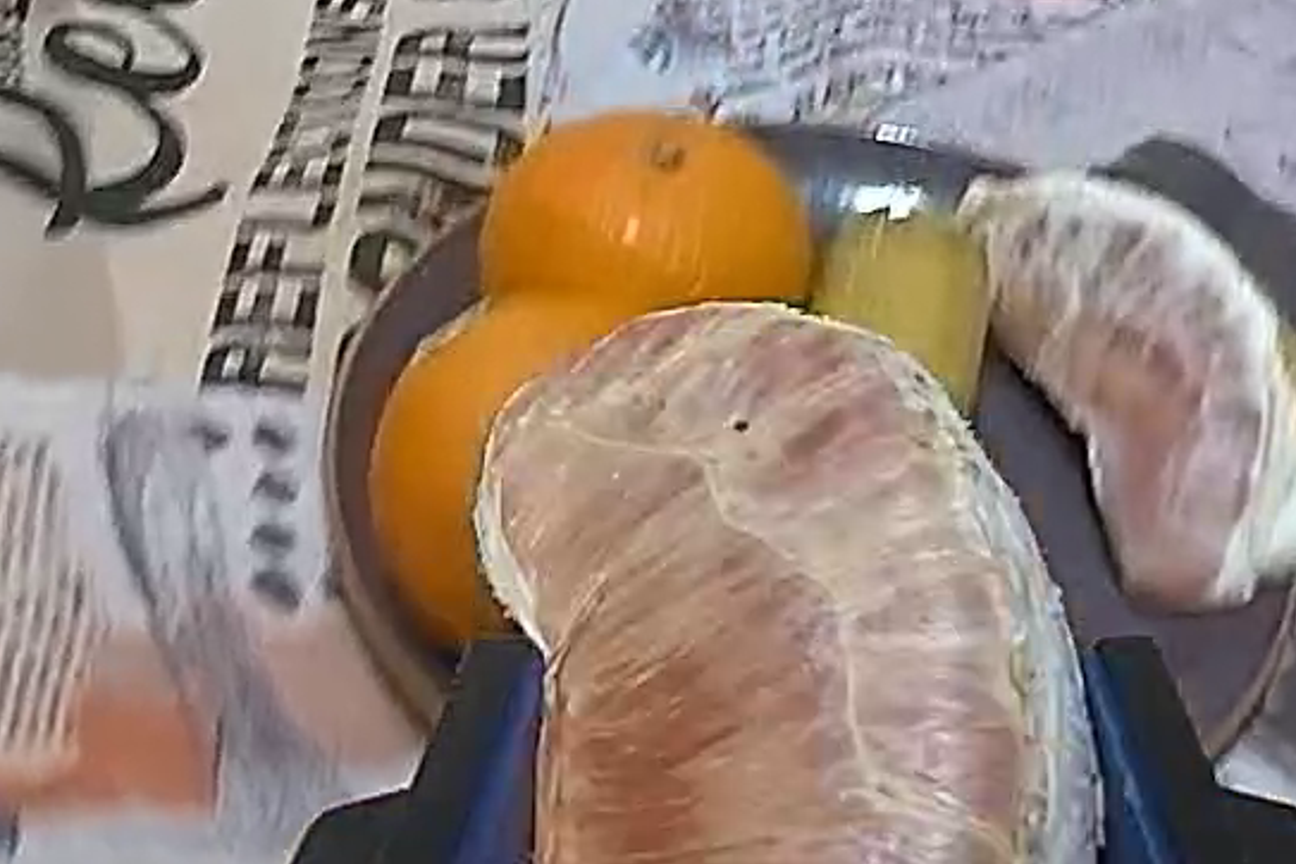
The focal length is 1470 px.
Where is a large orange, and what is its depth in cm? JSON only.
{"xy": [612, 206], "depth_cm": 27.6}
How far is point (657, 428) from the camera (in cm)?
12.7
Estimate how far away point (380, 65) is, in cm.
42.2
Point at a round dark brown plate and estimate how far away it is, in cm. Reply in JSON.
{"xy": [1223, 659], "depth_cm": 26.1}
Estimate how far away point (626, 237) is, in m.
0.27
